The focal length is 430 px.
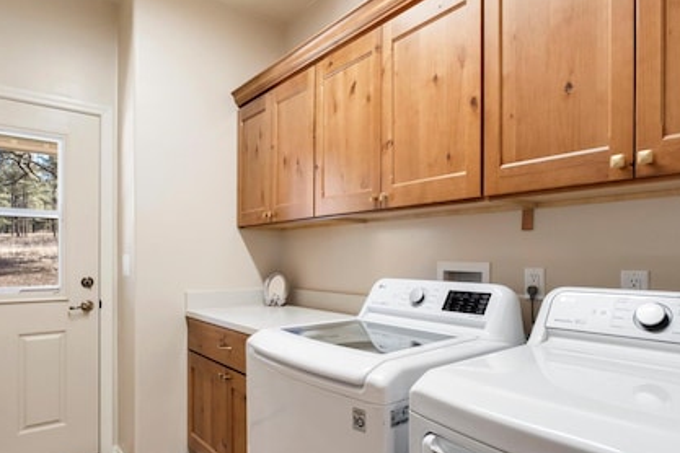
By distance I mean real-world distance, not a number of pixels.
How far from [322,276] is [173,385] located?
1.05 m

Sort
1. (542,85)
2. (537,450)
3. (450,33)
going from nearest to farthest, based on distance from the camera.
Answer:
(537,450), (542,85), (450,33)

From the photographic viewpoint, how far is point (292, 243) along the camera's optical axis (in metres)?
2.84

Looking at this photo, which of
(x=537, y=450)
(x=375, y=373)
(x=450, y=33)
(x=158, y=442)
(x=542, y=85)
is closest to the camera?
(x=537, y=450)

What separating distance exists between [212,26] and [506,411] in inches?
108

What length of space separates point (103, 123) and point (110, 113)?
0.24ft

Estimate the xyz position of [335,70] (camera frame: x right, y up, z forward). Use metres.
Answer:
(-0.02, 0.69, 2.02)

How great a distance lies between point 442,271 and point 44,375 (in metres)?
2.25

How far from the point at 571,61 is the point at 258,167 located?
1.74 metres

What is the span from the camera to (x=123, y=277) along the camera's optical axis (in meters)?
2.54

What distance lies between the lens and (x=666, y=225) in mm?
1262

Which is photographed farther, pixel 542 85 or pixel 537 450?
pixel 542 85

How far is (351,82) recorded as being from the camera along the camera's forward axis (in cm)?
193

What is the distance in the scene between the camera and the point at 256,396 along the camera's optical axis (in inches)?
52.7

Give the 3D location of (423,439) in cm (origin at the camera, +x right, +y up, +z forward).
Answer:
(16, -42, 82)

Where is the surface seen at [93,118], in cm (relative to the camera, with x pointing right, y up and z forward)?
(-145, 63, 266)

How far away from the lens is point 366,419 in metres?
0.95

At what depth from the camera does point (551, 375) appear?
0.88 meters

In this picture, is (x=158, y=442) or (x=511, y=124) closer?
(x=511, y=124)

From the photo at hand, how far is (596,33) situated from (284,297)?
2044 millimetres

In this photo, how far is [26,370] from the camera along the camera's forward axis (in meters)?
2.34

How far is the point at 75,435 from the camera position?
2431 millimetres

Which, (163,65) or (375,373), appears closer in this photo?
(375,373)
